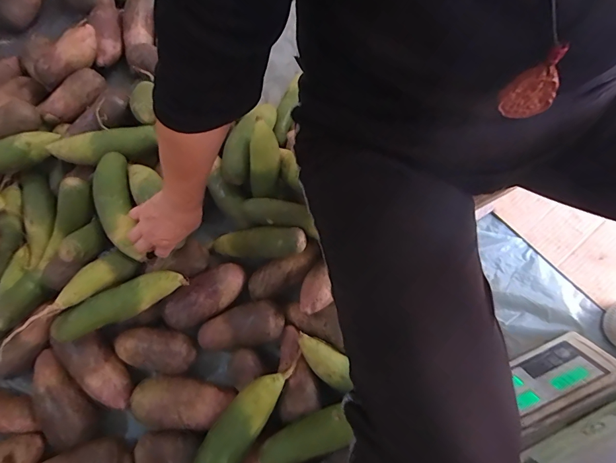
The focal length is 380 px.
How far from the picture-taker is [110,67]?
0.876 meters

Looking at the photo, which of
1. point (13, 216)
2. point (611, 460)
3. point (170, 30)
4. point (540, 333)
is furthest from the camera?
point (13, 216)

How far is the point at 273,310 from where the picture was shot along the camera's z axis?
1.999ft

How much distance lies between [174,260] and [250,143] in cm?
23.9

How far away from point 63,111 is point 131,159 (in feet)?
0.743

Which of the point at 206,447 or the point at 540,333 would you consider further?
the point at 540,333

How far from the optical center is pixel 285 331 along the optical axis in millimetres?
625

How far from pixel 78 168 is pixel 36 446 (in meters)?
0.473

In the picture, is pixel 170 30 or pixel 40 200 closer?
pixel 170 30

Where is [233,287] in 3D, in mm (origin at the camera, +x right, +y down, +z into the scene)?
(-125, 94, 631)

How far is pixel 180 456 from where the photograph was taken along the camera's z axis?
53.9cm

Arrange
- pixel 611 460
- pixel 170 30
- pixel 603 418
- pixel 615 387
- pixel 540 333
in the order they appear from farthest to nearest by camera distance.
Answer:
pixel 540 333
pixel 615 387
pixel 603 418
pixel 611 460
pixel 170 30

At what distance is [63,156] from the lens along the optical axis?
69.5 cm

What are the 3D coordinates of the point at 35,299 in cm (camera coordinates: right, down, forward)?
(-46.2, 11.5, 63.6)

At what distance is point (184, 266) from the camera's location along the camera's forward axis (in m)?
0.642

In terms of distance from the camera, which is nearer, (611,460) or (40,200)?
(611,460)

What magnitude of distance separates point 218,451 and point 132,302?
257mm

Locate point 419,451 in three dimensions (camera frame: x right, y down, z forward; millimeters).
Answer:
(77, 152, 259)

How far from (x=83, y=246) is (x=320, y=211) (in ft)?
1.427

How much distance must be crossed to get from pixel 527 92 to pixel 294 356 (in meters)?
0.478

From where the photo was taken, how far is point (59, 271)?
627mm

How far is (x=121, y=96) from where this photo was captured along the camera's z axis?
2.414 ft

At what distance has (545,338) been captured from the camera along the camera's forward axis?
633 mm
